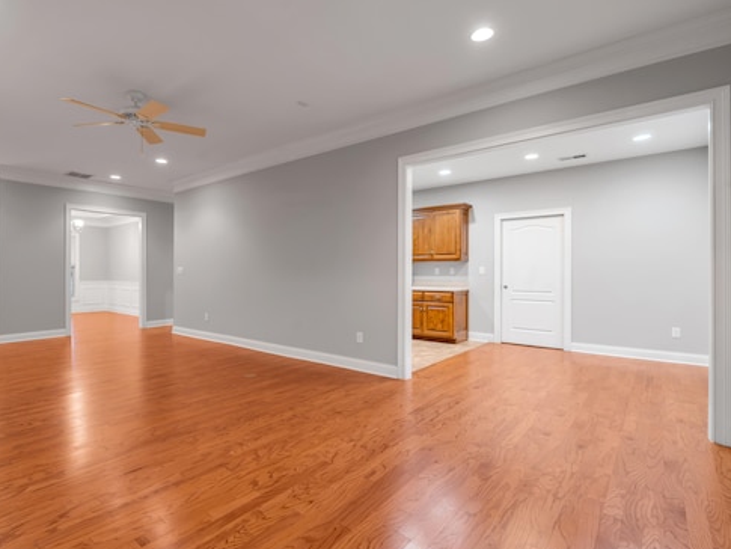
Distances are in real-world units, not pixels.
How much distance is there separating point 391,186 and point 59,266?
6034 millimetres

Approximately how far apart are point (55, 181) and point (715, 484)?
28.9 ft

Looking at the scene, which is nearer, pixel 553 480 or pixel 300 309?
pixel 553 480

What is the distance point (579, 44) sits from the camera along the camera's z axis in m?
3.22

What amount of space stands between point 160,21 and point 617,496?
3936mm

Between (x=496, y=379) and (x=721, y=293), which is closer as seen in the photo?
(x=721, y=293)

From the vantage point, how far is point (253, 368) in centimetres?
485

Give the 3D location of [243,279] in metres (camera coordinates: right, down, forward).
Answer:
(-1.92, 0.08, 6.19)

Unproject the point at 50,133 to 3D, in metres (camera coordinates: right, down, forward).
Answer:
(-3.87, -1.73, 4.60)

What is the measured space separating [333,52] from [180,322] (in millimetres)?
5858

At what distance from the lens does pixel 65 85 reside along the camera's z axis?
3400 mm

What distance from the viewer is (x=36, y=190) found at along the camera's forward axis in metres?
6.37

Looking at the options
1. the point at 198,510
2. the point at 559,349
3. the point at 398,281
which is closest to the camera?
the point at 198,510

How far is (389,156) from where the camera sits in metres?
4.61

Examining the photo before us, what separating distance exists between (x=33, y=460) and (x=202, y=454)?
1.01 metres

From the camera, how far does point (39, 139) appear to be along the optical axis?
4800 millimetres

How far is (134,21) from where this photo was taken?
259cm

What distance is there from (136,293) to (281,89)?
8766 mm

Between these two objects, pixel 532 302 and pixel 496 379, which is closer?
pixel 496 379

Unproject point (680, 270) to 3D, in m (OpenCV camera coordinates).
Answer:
(3.98, -0.06, 5.73)

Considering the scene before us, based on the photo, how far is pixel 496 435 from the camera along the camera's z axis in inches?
121

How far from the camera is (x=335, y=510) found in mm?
2022

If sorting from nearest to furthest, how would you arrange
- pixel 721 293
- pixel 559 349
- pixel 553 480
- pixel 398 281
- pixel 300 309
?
pixel 553 480 → pixel 721 293 → pixel 398 281 → pixel 300 309 → pixel 559 349
